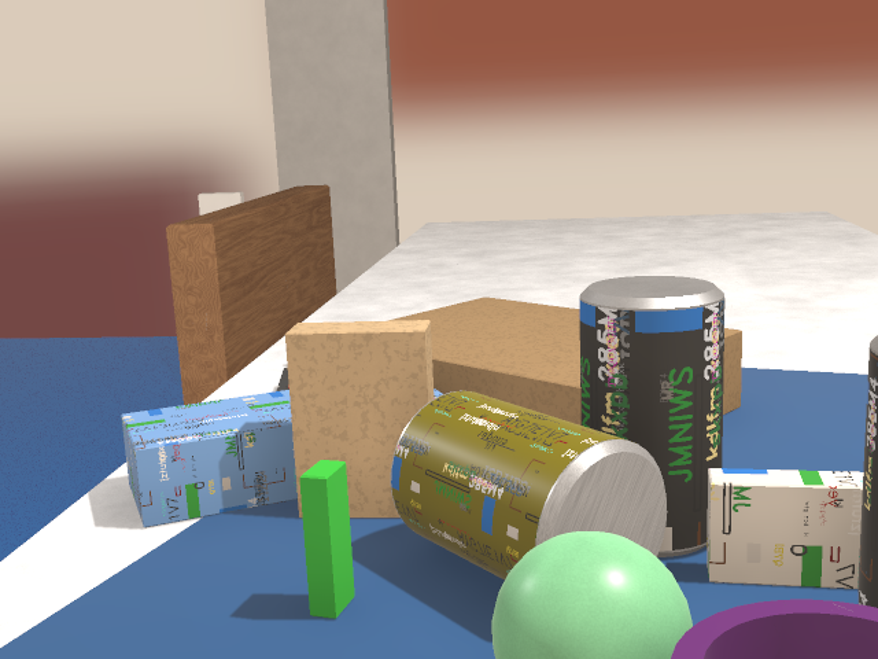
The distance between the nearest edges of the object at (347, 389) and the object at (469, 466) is 0.02 m.
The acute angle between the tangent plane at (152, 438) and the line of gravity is 89°.
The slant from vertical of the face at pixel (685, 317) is 0°.
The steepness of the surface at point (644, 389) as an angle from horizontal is 90°.
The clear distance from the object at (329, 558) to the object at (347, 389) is 0.08 m.
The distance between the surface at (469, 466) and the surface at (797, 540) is 0.14 m.
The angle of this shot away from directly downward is 78°.
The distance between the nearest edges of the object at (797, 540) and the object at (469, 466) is 0.02 m.
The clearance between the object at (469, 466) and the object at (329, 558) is 0.04 m.
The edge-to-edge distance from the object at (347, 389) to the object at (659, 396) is 0.08 m.
